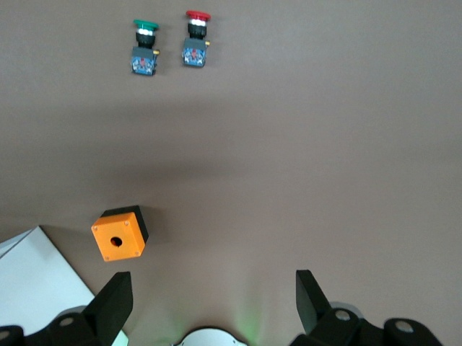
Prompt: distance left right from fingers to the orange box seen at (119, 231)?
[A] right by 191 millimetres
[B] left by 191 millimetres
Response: B

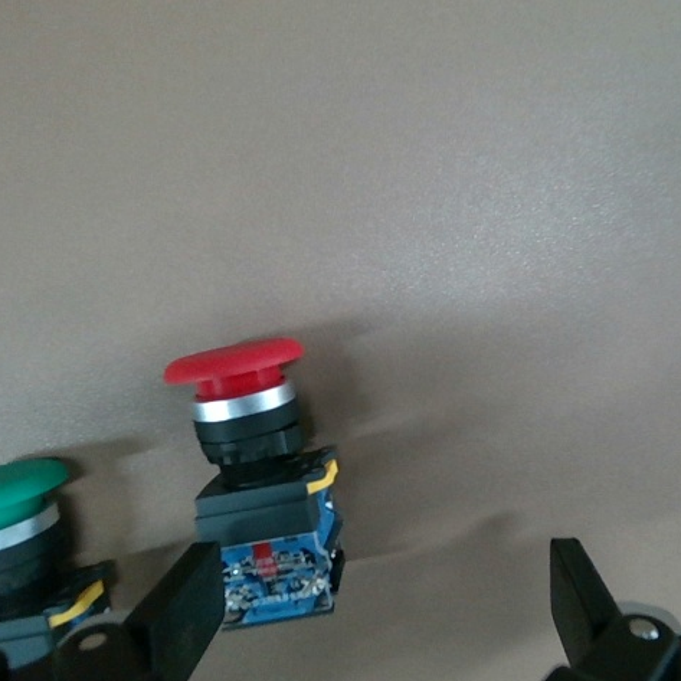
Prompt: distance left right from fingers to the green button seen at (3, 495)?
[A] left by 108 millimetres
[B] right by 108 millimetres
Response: A

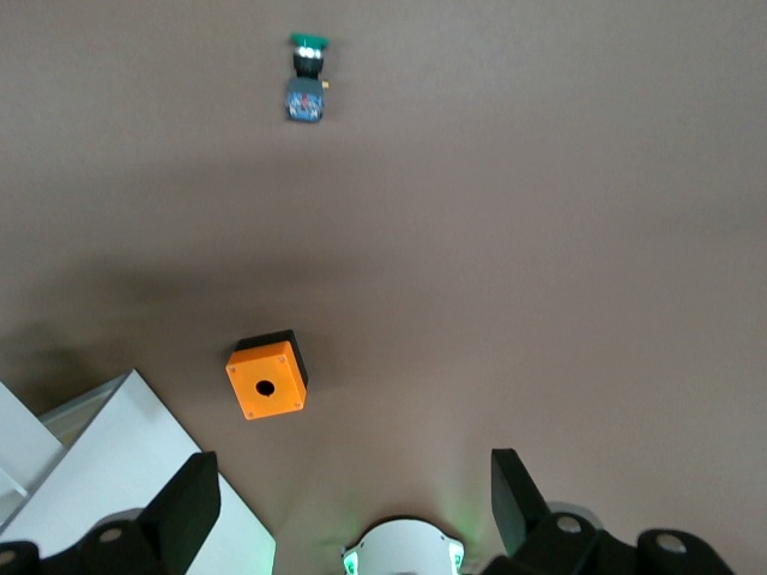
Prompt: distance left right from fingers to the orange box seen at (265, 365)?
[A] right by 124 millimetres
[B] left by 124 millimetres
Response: B

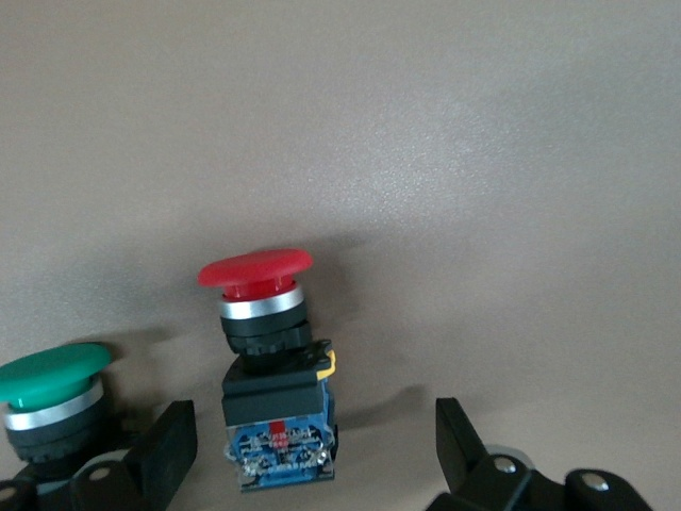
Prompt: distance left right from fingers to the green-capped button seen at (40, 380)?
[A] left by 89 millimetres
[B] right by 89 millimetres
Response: A

